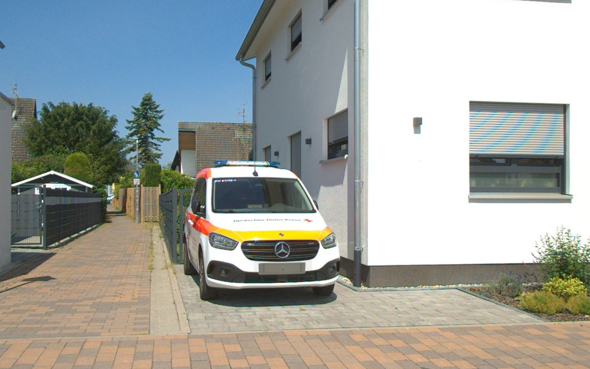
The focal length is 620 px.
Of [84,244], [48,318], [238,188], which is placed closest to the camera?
[48,318]

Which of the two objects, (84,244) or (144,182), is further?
(144,182)

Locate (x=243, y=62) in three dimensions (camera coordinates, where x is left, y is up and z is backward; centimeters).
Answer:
(171, 380, -2043)

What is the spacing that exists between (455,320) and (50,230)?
39.6 feet

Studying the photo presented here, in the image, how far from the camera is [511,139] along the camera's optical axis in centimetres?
985

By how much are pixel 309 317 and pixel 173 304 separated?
1.88 metres

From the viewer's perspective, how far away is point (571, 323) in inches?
274

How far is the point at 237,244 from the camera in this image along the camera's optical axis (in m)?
7.75

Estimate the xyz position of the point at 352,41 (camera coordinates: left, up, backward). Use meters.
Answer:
(-0.93, 2.22, -10.23)

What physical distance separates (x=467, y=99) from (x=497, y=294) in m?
2.85

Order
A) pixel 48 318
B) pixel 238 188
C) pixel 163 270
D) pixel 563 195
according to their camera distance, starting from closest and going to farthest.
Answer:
pixel 48 318 → pixel 563 195 → pixel 238 188 → pixel 163 270

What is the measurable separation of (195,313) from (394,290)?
3130mm

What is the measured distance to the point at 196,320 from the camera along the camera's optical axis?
276 inches

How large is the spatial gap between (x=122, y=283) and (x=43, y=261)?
3.81m

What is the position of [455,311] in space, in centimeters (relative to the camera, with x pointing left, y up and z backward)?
(-190, -144, -748)

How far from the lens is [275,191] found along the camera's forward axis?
10121 millimetres

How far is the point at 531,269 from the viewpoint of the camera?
9645mm

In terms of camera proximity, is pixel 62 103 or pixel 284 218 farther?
pixel 62 103

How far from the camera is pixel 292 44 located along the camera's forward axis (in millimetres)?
15566

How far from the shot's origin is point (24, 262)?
41.0 feet

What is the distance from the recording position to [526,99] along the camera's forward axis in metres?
9.82

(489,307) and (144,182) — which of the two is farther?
(144,182)

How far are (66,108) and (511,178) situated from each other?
127 feet
